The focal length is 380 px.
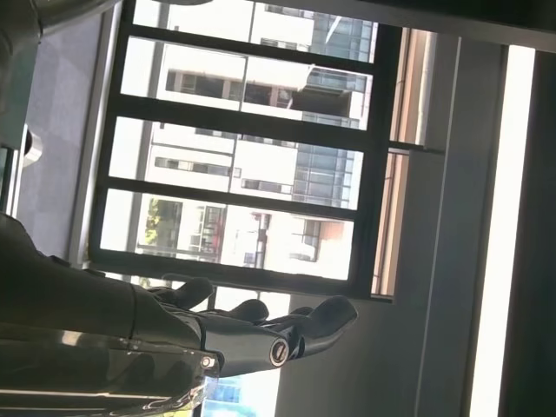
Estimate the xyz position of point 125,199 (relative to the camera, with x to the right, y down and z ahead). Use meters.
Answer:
(-1.066, -0.064, 2.546)

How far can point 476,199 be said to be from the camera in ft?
8.152

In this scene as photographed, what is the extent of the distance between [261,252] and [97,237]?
114.6 cm

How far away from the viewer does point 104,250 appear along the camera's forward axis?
2.510 m

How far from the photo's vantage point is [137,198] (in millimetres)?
2555

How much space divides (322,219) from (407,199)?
59.8cm

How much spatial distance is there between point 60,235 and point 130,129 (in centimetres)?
87.9

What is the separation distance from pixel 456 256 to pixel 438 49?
1.429 meters

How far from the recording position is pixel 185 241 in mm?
2567

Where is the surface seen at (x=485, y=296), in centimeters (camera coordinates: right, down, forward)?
(95.8, 41.0, 178.0)

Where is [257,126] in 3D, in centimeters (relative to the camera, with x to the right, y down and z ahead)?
(-14.8, -57.8, 264.0)

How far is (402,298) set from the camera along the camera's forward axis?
2.559 meters

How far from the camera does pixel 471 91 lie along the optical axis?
100.06 inches

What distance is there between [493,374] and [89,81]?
2.770 m

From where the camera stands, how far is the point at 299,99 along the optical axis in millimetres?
2675

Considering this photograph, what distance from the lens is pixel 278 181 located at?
8.628 feet

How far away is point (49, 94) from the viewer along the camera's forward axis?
1.895 m

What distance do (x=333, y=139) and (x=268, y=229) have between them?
0.776m
